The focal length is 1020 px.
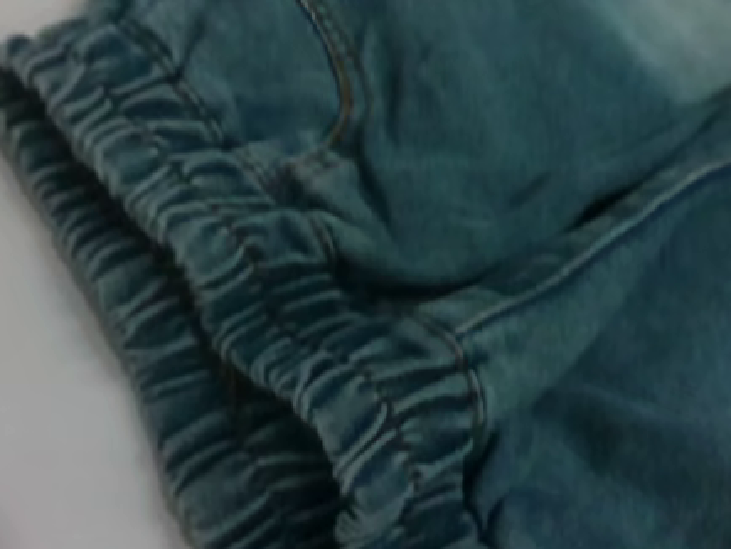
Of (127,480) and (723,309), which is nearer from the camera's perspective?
(127,480)

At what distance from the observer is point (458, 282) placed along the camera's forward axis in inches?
11.50

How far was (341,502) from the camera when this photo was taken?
0.242 m

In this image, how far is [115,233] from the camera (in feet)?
0.854

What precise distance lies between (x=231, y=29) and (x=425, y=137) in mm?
70

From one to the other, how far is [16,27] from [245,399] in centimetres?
13.0

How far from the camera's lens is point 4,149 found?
0.883 feet

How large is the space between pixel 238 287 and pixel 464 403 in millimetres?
63

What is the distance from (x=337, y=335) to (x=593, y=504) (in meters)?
0.084

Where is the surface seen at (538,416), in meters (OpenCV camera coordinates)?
(0.048, 0.040, 0.288)

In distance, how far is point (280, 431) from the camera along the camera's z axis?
0.811ft

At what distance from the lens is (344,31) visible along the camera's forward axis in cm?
34.4

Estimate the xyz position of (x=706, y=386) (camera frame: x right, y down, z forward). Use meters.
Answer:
(0.106, 0.035, 0.321)

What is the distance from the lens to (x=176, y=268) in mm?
257

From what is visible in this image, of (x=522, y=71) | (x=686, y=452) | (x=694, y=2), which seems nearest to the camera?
(x=686, y=452)

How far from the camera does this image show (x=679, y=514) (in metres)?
0.285

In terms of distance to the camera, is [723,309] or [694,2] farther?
[694,2]
